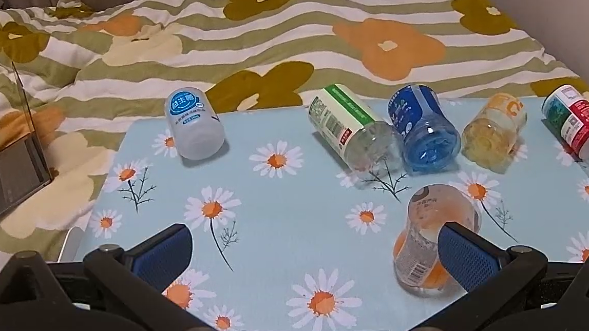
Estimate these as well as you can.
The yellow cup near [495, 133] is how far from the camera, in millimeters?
Roughly 385mm from the viewpoint.
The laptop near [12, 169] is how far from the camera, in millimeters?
Roughly 677mm from the viewpoint.
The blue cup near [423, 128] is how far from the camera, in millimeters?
Roughly 385mm from the viewpoint.
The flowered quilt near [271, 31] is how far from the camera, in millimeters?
Roughly 1009mm from the viewpoint.
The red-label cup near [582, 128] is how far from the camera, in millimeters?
Roughly 392mm from the viewpoint.
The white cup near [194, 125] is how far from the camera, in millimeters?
Roughly 407mm from the viewpoint.
